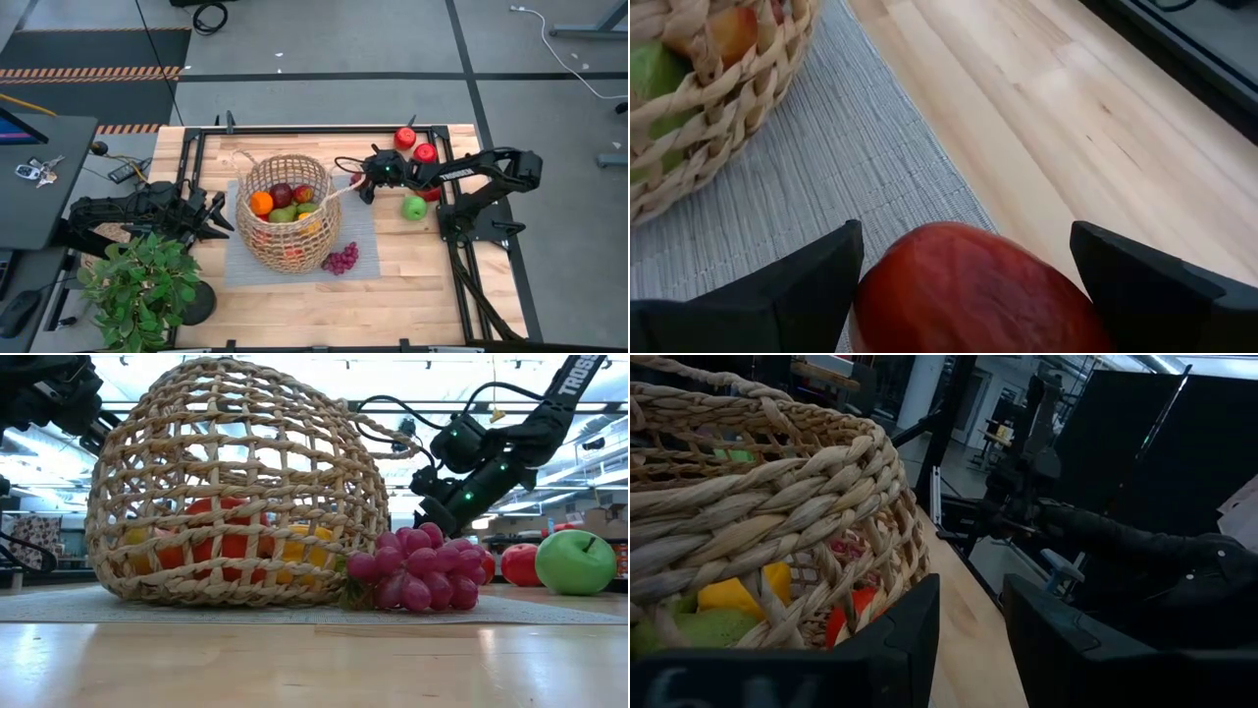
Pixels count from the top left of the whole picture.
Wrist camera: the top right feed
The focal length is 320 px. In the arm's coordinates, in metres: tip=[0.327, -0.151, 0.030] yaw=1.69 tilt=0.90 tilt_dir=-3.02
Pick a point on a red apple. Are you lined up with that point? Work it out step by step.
Red apple: at (973, 293)
Spot straight below the gripper: (972, 232)
Error right in the picture ≈ -0.003 m
Error up in the picture ≈ -0.025 m
Picture right, in the arm's axes = (cos(yaw), sin(yaw)) = (cos(1.69), sin(1.69)) = (-0.119, 0.993)
Picture up, in the arm's axes = (-sin(yaw), cos(yaw)) = (-0.993, -0.119)
Move = error right × picture right + error up × picture up = -0.003 × (-0.119, 0.993) + (-0.025) × (-0.993, -0.119) = (0.025, 0.000) m
New position = tip + move = (0.327, -0.151) + (0.025, 0.000) = (0.352, -0.151) m
Distance to move = √(0.025² + 0.000²) = 0.025 m
Lined up (within 0.02 m)? 0.025 ≥ 0.02, so no
